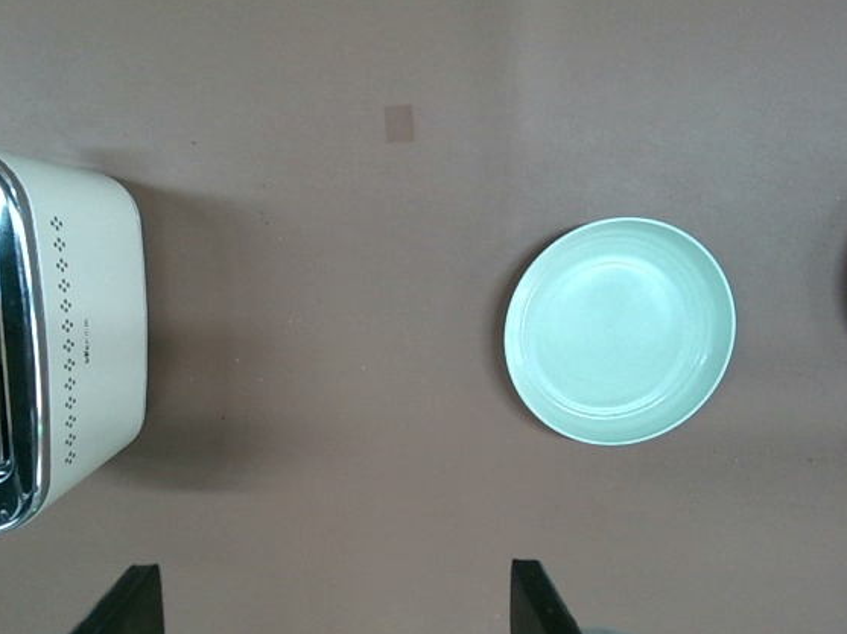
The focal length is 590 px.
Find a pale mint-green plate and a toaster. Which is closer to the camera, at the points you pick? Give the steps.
Pale mint-green plate: at (621, 324), depth ~ 52.1 cm
Toaster: at (43, 236), depth ~ 35.9 cm
Comparison: 35.9 < 52.1
Answer: toaster
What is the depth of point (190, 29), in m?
0.49
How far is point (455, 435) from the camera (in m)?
0.55
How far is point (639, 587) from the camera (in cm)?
57.5
